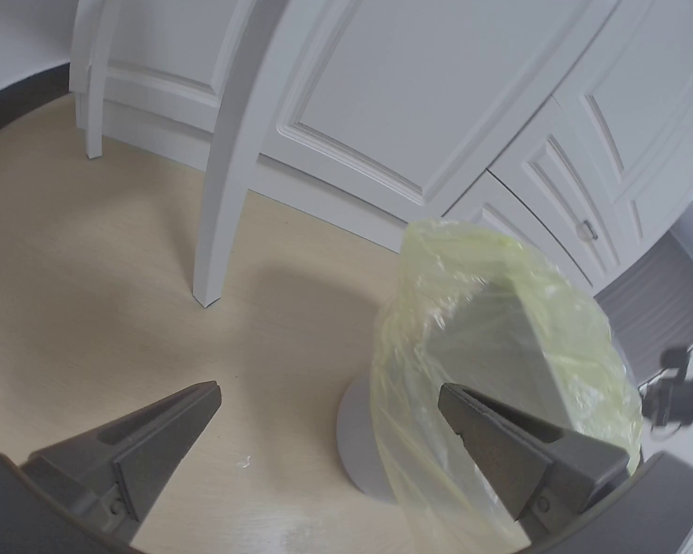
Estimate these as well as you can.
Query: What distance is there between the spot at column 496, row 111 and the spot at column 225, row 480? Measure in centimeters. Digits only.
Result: 59.9
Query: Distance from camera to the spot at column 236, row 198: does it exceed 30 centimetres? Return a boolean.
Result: False
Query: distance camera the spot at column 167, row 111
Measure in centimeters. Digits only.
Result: 28.9
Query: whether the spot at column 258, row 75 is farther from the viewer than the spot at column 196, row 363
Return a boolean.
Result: False
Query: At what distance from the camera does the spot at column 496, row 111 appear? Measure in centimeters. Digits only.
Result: 31.0
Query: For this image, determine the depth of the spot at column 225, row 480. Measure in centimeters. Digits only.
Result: 16.9
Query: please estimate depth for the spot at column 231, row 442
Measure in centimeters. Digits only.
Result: 19.3
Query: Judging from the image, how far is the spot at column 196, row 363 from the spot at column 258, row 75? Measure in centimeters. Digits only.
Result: 25.8
